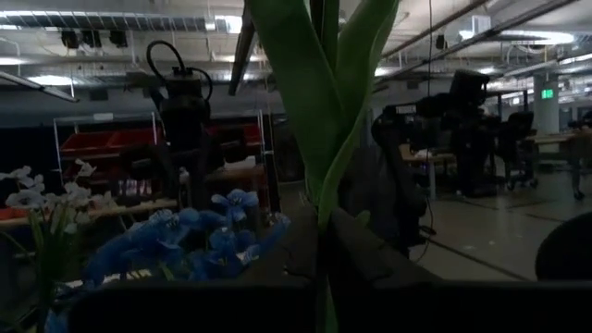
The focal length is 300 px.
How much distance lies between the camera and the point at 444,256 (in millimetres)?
2947

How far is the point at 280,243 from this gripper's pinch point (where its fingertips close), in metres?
0.038

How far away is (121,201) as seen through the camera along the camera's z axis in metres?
2.819

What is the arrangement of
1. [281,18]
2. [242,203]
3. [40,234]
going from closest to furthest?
1. [281,18]
2. [242,203]
3. [40,234]

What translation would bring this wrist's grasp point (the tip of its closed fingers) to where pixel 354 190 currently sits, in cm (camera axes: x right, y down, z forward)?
(16.1, 4.4, 79.5)

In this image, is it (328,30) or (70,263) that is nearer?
(328,30)

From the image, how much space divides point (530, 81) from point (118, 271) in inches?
247.70

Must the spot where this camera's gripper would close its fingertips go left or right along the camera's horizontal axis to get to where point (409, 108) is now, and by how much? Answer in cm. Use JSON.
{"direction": "right", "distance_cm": 30.6}

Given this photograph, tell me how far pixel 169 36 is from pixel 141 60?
0.522 metres

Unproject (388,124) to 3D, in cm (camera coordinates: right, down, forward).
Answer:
(29.1, -14.4, 95.8)

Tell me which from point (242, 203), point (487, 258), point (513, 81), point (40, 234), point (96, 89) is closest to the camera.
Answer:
point (242, 203)

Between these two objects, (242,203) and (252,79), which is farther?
(252,79)

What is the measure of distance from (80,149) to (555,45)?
7074 mm

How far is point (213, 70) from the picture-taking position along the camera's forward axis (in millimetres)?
4670

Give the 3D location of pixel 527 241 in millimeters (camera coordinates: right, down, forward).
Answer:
(2391, 755, 3078)

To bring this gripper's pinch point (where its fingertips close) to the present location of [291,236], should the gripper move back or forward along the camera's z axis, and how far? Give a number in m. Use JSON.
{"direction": "back", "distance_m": 0.032}

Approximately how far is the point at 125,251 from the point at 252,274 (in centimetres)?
15.7

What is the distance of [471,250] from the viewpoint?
3.031 m

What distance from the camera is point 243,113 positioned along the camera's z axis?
4.836m

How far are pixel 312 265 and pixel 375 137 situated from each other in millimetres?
927

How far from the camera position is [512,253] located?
2.843 metres

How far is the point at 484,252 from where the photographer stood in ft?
9.599

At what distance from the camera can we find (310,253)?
0.069 meters

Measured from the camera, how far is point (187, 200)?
47.2cm

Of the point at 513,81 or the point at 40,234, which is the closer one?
the point at 40,234

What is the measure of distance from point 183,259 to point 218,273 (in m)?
0.024

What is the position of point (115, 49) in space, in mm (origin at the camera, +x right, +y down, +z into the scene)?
(-2458, -1612, 3984)
